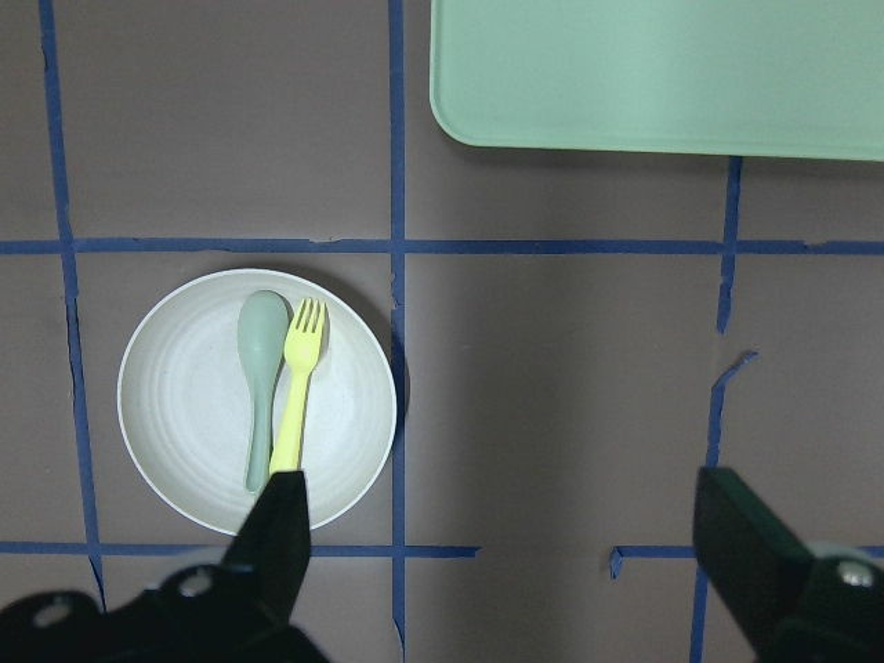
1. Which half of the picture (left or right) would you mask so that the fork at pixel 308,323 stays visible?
right
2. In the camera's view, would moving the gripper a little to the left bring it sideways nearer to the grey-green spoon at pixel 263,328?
yes
